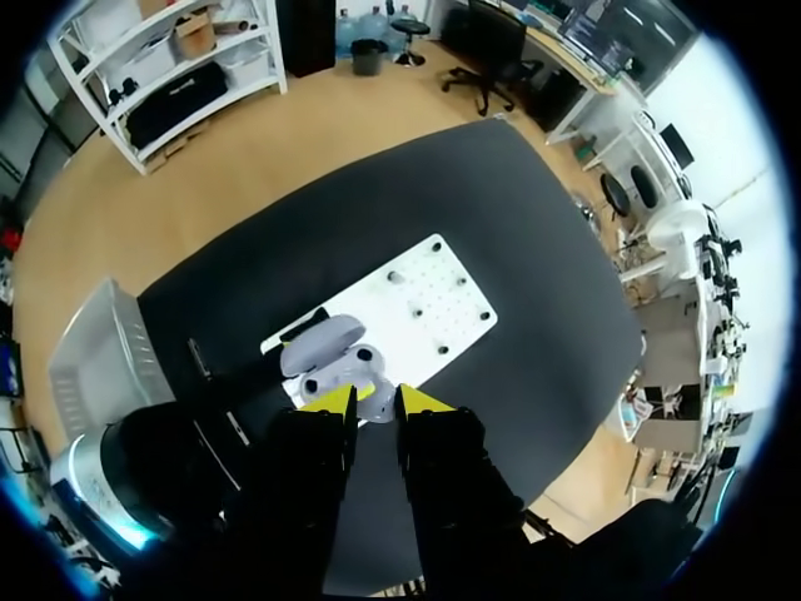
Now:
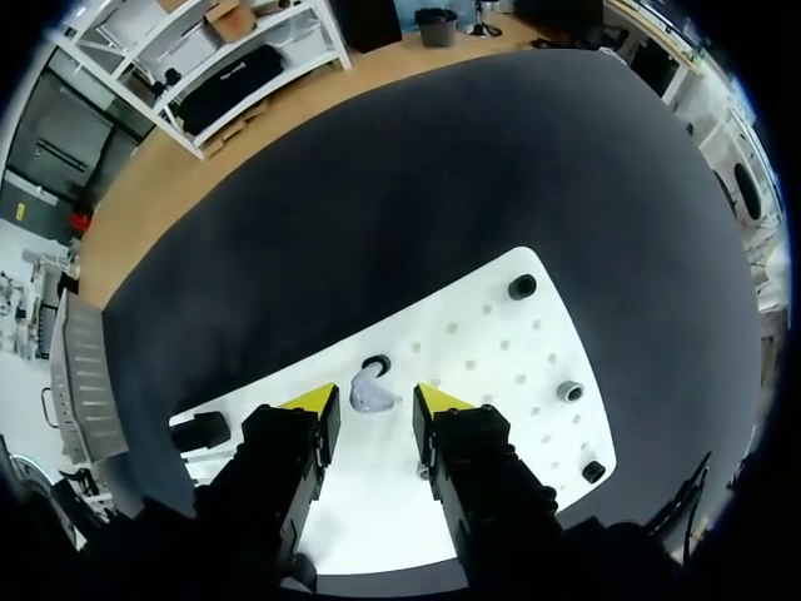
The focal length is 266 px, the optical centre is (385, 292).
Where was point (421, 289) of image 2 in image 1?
[402, 250]
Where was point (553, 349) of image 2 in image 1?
[453, 267]
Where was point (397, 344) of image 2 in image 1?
[397, 268]
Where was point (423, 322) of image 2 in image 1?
[405, 260]
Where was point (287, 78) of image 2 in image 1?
[230, 98]
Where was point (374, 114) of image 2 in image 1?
[371, 174]
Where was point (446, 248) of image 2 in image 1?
[409, 235]
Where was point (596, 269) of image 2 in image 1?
[468, 240]
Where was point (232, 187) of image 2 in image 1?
[293, 204]
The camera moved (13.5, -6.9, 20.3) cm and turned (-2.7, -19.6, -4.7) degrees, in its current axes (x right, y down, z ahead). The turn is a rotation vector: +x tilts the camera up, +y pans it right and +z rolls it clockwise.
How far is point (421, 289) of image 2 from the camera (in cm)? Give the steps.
In image 1: (402, 250)
Lens distortion: small
Without the rotation = (402, 250) rotated by (2.7, 19.6, 4.7) degrees = (504, 238)
Shift in x = 504 - 421 = 83 px
Pixels from centre = 504 - 385 = 119 px
Depth = (focal length × move right - pixels from centre × move ahead) / shift = (266 × 13.5 - 119 × 20.3) / 83 = (3591 - 2415.7) / 83 = 1175.3 / 83 = 14.2 cm
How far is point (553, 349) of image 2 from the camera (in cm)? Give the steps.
In image 1: (453, 267)
Lens distortion: too large to triangulate
Estimated depth ≈ 11.4 cm
